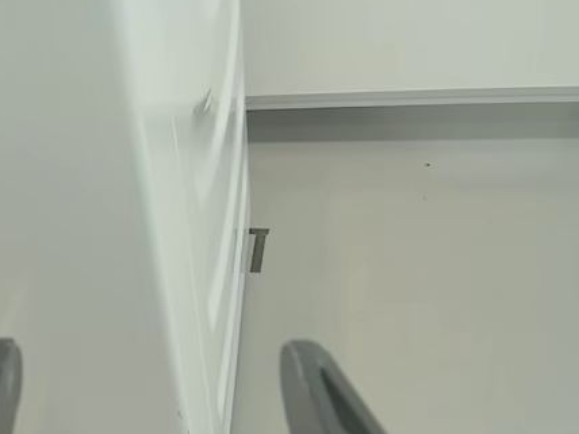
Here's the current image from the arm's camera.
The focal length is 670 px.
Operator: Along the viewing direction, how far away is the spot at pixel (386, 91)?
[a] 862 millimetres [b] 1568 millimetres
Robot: a
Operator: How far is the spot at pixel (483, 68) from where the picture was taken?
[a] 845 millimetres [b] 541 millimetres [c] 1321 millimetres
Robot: a
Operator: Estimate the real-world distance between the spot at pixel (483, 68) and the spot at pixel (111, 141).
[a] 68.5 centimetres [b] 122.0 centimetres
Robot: a
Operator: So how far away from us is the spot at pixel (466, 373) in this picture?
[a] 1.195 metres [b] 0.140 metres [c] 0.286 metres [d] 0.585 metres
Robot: d
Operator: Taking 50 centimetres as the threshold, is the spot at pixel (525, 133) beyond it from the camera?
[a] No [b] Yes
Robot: b
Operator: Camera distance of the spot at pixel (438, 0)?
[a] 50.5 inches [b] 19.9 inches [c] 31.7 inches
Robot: c
